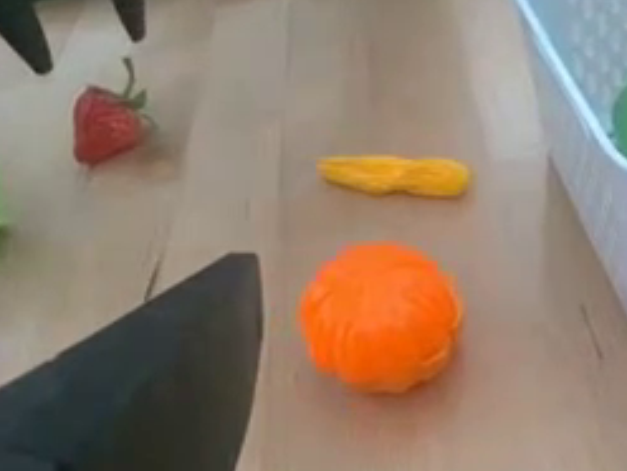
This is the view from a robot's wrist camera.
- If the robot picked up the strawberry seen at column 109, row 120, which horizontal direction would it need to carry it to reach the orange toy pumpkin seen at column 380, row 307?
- right
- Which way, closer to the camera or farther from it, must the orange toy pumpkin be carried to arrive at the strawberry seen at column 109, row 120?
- farther
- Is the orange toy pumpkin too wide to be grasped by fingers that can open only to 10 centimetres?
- no
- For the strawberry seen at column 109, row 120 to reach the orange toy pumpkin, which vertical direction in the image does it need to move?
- down
